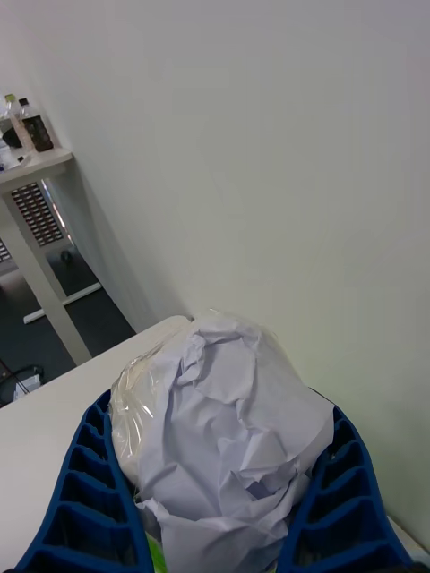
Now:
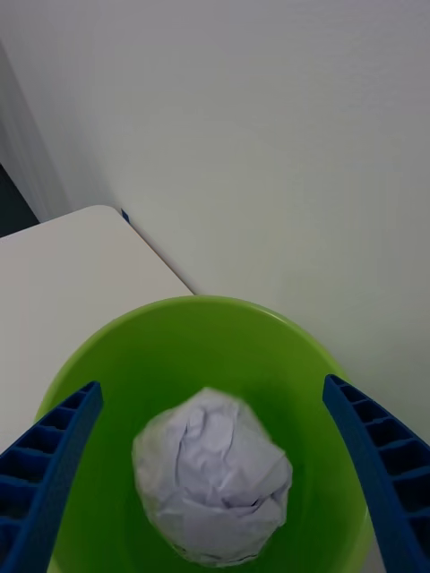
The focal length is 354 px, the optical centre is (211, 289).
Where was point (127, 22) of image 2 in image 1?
[176, 202]
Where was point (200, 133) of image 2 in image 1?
[230, 264]
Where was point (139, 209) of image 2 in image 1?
[203, 317]
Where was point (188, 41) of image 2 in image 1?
[211, 212]
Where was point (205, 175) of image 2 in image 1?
[240, 291]
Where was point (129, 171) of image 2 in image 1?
[192, 291]
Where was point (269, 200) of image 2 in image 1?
[281, 306]
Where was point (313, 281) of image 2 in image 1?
[325, 362]
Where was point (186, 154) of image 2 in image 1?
[225, 278]
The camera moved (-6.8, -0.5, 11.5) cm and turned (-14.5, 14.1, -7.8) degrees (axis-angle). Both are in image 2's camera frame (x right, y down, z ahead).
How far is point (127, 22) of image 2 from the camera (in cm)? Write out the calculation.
Same point in image 1: (176, 202)
Lens distortion: too large to triangulate
Depth by eye: about 36.9 cm
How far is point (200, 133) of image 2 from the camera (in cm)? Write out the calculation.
Same point in image 1: (230, 264)
Lens distortion: small
With the camera's turn undone = (230, 264) rotated by (14.5, -14.1, 7.8) degrees = (150, 166)
Disparity in x = 150 - 200 = -50 px
Pixels from centre = 150 - 211 = -61 px
Depth = (focal length * move right - pixels from centre * move ahead) / disparity = (354 * (-6.8) - (-61) * 11.5) / (-50) = (-2407.2 - (-701.5)) / (-50) = -1705.7 / (-50) = 34.1 cm
